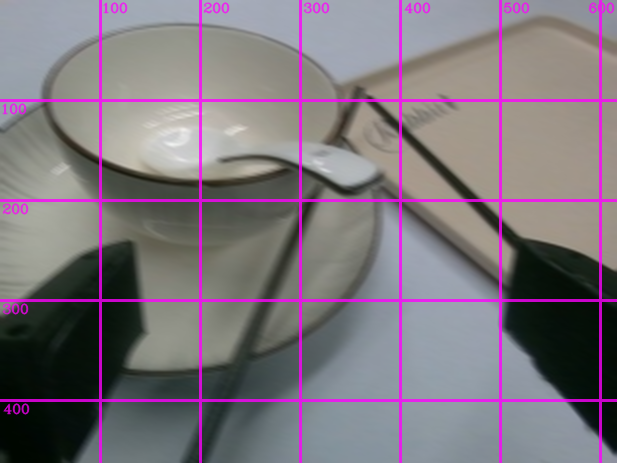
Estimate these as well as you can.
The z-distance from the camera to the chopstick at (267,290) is 185mm.
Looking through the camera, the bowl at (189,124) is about 206mm away.
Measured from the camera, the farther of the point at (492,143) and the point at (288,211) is the point at (492,143).
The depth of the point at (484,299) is 217mm.
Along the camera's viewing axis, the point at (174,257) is 190mm out.
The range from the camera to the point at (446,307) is 209mm.
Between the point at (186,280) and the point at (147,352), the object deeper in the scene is the point at (186,280).
